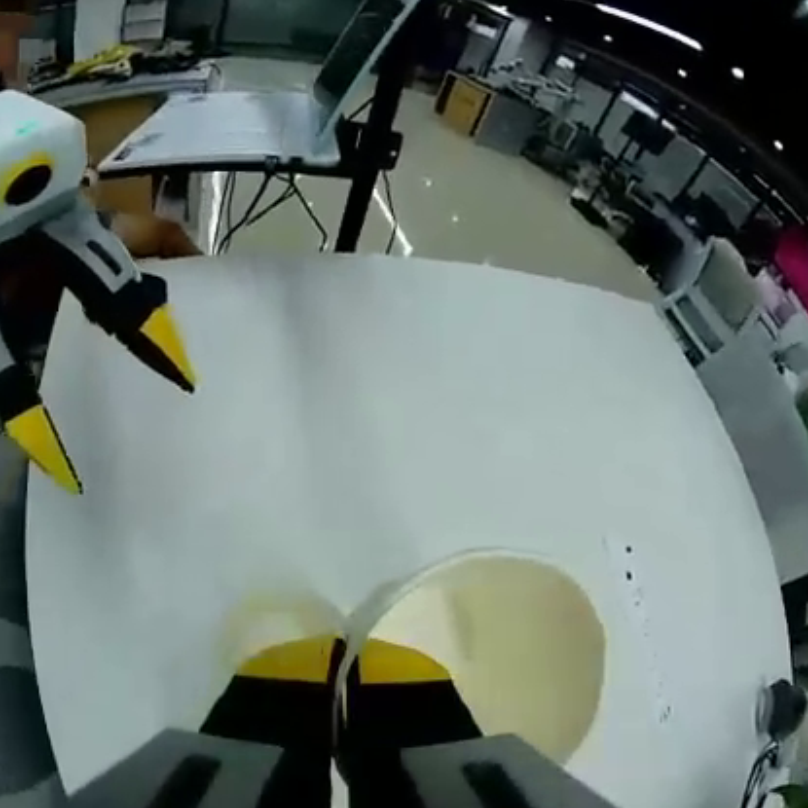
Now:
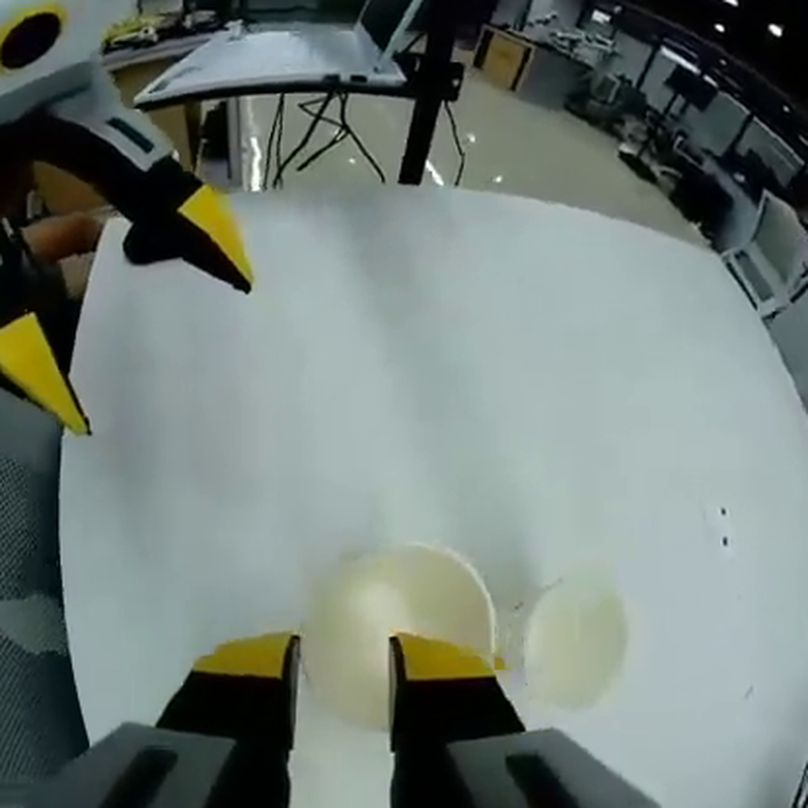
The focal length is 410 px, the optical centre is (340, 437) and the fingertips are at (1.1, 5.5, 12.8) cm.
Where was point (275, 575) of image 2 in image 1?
[213, 608]
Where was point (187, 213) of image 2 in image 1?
[147, 332]
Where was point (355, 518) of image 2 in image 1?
[280, 561]
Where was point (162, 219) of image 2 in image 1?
[126, 334]
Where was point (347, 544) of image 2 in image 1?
[275, 581]
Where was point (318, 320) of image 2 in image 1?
[254, 389]
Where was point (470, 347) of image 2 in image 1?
[388, 409]
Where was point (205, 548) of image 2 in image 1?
[153, 583]
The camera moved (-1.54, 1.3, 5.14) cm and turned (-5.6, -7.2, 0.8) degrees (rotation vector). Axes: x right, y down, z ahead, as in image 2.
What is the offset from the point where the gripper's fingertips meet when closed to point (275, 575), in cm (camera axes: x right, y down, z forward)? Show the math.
Match in image 1: (213, 608)
Lens distortion: too large to triangulate
Depth by eye ≈ 24.9 cm
Right of the camera ≈ -4.1 cm
Down from the camera ≈ 8.8 cm
Offset = (right, down, depth) - fingertips = (-4.1, 8.8, 24.9) - (1.1, 5.5, 12.8) = (-5.2, 3.3, 12.1) cm
Between the fingers? no
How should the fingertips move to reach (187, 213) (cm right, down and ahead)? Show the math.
Match in image 1: (147, 332)
Lens distortion: too large to triangulate
Depth by eye ≈ 13.9 cm
Right of the camera ≈ -6.1 cm
Down from the camera ≈ -9.0 cm
Offset = (right, down, depth) - fingertips = (-6.1, -9.0, 13.9) - (1.1, 5.5, 12.8) = (-7.2, -14.5, 1.1) cm
Between the fingers? no
